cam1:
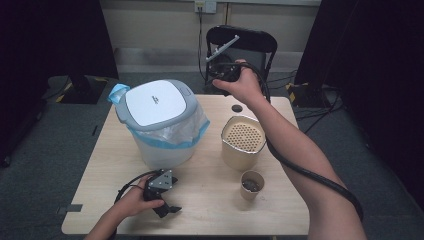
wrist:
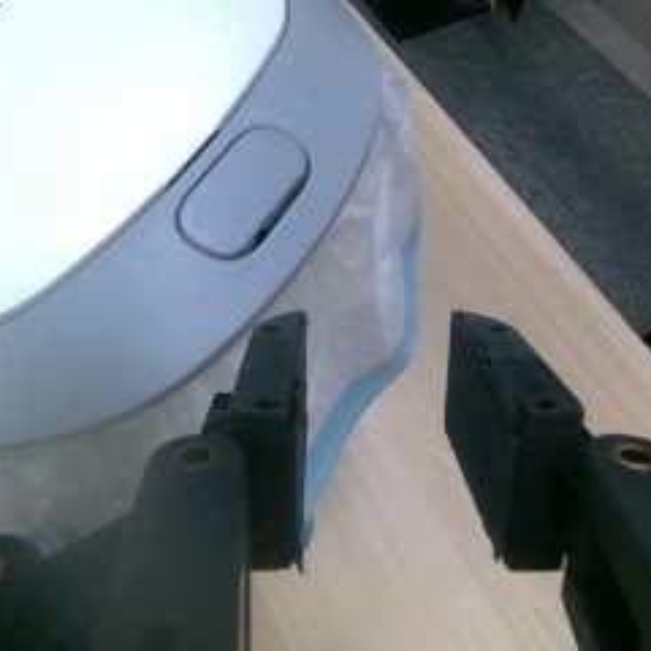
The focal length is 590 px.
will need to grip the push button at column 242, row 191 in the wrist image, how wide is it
About 2.1 centimeters across.
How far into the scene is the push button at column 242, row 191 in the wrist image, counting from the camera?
14.7 centimeters from the camera.
